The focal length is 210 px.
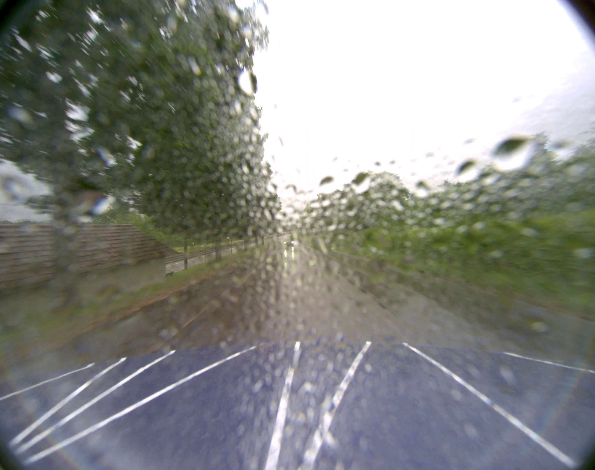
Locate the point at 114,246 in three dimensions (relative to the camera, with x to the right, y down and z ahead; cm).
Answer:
(-919, 47, 1046)

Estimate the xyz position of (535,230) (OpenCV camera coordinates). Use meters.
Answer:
(6.36, -0.17, 5.60)

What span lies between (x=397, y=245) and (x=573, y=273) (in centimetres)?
771

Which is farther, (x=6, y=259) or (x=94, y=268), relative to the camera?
(x=94, y=268)

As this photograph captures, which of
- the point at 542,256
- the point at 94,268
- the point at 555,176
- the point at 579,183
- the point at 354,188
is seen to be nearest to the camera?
the point at 542,256

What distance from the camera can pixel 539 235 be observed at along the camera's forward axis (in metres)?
5.68

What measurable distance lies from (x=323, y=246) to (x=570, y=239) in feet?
92.5

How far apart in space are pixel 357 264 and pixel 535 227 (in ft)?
47.0

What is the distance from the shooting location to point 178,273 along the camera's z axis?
836 inches

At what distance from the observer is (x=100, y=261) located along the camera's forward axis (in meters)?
8.83

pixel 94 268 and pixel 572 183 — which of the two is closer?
pixel 94 268

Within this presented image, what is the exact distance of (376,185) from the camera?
3693 centimetres

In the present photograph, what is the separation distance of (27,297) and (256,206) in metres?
10.4

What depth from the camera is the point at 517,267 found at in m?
5.54

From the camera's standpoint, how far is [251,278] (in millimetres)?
8524

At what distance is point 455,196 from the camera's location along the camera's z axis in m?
18.9

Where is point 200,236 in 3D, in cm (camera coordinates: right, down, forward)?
(-572, -2, 1213)

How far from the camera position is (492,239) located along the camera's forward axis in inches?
247

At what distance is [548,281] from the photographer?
191 inches

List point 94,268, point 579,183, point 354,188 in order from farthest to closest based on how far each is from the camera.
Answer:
point 354,188
point 579,183
point 94,268

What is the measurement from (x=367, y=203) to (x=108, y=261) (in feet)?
113

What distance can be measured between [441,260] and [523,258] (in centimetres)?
324

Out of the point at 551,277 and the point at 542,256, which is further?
the point at 542,256
